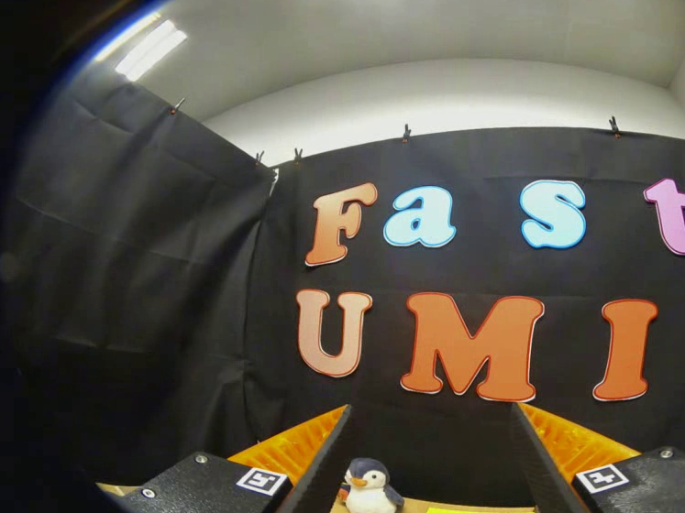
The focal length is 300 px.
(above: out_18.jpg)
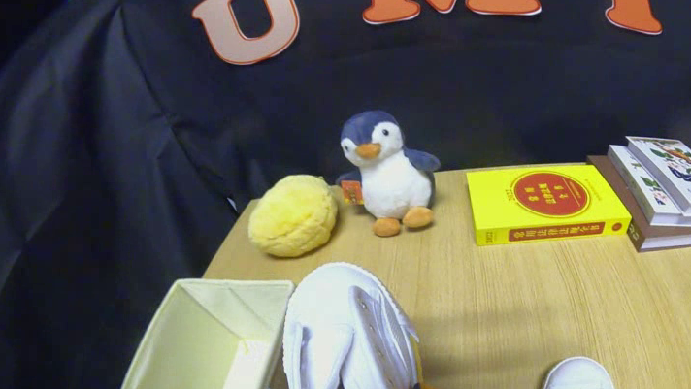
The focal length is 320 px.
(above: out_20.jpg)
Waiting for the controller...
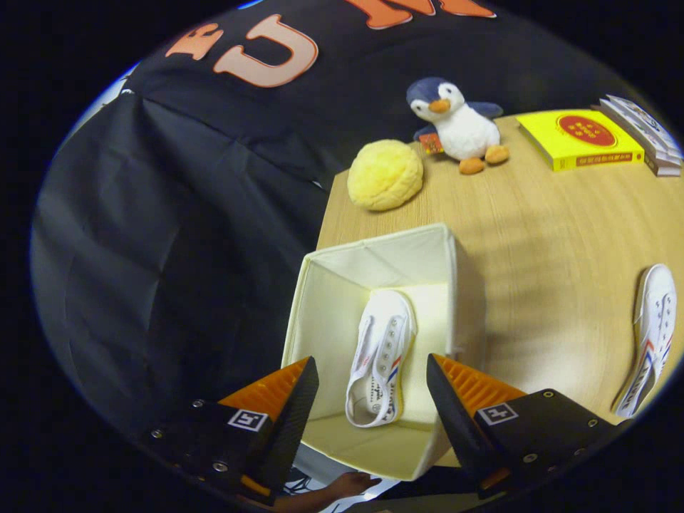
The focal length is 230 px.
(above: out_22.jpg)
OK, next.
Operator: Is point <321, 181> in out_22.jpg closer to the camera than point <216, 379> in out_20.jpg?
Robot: No.
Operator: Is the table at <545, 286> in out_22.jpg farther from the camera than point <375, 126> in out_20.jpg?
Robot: No.
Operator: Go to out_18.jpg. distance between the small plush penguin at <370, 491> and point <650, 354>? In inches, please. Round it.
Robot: 30 inches.
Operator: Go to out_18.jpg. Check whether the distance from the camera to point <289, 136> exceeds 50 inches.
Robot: Yes.
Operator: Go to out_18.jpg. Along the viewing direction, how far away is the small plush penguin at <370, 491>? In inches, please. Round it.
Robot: 18 inches.
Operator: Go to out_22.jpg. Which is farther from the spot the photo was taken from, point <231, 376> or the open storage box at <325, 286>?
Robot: Point <231, 376>.
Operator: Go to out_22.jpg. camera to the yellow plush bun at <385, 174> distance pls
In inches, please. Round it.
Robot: 15 inches.
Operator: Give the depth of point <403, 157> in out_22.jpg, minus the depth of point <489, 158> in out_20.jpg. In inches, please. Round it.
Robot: -12 inches.
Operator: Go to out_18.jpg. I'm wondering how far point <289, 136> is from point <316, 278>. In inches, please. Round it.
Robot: 46 inches.
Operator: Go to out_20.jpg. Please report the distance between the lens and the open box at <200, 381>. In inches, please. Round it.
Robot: 13 inches.
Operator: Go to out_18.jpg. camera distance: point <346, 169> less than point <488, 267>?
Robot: No.
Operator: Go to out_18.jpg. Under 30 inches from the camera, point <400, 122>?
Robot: No.
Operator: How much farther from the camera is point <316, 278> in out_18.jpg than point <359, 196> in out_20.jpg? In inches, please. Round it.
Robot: 20 inches.
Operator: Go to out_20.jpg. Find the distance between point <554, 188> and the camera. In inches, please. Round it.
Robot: 18 inches.
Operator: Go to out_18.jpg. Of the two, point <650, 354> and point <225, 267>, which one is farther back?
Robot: Point <225, 267>.
